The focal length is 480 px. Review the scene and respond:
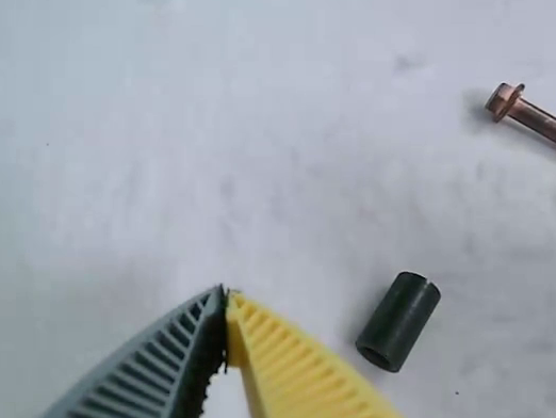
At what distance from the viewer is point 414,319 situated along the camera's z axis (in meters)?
0.167

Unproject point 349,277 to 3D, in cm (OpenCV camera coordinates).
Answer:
(2.8, 2.6, 18.7)

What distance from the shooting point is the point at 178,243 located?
19.0 cm

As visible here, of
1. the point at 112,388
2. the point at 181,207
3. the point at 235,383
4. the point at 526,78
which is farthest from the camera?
the point at 526,78

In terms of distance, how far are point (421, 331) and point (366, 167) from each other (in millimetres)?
72

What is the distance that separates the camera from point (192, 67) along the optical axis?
229 millimetres

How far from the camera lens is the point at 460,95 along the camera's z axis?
0.229 meters

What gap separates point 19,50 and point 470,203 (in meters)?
0.221

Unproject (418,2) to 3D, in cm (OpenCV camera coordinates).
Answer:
(7.3, -10.8, 25.4)

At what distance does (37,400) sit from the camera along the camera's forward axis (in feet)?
0.533

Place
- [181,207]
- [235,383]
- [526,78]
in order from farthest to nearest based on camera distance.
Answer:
[526,78]
[181,207]
[235,383]

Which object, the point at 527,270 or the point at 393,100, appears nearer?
the point at 527,270

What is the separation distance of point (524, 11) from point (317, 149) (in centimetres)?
14.2

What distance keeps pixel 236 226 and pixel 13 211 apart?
9.1 cm

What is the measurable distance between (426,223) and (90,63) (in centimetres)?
17.1

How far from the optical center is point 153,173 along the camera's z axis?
20.3 centimetres

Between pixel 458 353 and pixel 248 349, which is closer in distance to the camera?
pixel 248 349

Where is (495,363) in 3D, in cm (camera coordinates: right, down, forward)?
(7.8, 5.5, 17.7)

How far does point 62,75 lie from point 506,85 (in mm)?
203

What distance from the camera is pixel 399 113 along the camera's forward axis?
22.3cm

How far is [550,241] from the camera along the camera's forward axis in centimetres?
19.9

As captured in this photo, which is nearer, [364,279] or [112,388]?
[112,388]

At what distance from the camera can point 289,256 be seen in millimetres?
190
